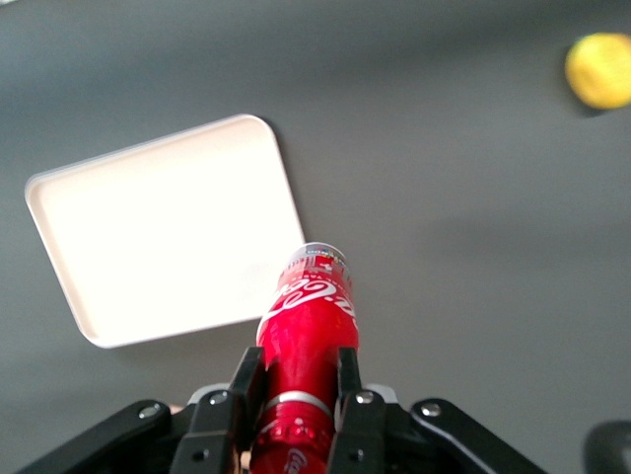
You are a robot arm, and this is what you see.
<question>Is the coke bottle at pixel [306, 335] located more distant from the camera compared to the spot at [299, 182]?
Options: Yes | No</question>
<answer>No</answer>
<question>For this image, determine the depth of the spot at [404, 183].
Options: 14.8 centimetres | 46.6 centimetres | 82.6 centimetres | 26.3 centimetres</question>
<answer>46.6 centimetres</answer>
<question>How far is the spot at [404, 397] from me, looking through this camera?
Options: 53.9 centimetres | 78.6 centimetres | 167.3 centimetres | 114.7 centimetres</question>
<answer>53.9 centimetres</answer>
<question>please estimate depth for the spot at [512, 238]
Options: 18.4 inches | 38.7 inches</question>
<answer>18.4 inches</answer>
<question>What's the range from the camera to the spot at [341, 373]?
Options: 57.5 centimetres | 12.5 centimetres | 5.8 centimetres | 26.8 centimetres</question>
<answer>12.5 centimetres</answer>
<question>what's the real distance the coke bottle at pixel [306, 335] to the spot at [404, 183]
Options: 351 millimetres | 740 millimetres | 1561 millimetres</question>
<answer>351 millimetres</answer>
